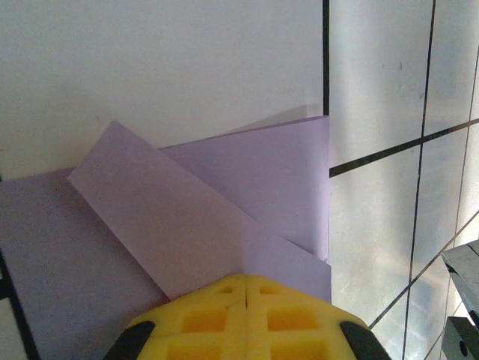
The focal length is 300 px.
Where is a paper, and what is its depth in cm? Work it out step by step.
Pixel: (185, 232)
Opposite edges: (164, 291), (226, 198)
Span in the image = sqrt((226 - 164)**2 + (291 - 198)**2) = 112 px
True span ~ 2.8 cm
Distance = focal length * true span / span in the image = 300 * 2.8 / 112 = 7.5 cm
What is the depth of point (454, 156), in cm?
22.7
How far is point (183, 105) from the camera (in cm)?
7.3
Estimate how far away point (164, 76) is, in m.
0.068
